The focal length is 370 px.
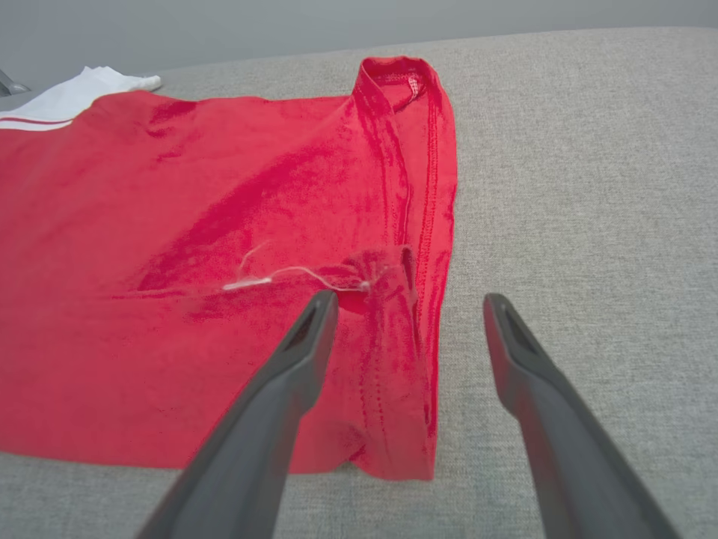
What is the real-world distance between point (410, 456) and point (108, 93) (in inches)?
13.16

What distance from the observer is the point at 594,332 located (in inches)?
5.94

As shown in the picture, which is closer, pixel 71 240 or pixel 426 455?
pixel 426 455

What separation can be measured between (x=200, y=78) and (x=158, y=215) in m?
0.155

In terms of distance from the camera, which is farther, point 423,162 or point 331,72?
point 331,72

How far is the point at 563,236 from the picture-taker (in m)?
0.175

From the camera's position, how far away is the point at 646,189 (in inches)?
7.09

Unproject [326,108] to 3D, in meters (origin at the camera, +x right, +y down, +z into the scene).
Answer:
(-0.021, -0.105, 0.242)

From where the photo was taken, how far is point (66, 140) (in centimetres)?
26.2

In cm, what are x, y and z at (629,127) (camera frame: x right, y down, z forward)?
(16.2, -8.5, 20.2)

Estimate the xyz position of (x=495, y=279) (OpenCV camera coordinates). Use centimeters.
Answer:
(6.5, 0.5, 17.0)

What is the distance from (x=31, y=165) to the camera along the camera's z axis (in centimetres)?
25.7

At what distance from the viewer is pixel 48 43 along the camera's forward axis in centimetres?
55.8

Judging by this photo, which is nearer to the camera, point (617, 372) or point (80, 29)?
point (617, 372)

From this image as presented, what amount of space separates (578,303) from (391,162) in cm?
12.1

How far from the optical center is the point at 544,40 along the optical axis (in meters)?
0.262

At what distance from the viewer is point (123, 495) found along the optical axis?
0.523 ft

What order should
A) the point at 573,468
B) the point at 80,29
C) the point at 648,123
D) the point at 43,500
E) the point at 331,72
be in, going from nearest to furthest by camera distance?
the point at 573,468 → the point at 43,500 → the point at 648,123 → the point at 331,72 → the point at 80,29

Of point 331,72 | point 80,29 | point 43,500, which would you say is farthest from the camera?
point 80,29

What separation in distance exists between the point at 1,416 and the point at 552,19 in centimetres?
55.8

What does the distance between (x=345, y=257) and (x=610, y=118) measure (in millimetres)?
184

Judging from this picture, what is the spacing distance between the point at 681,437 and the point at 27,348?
0.298 meters

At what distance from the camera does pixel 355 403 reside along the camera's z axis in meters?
0.148
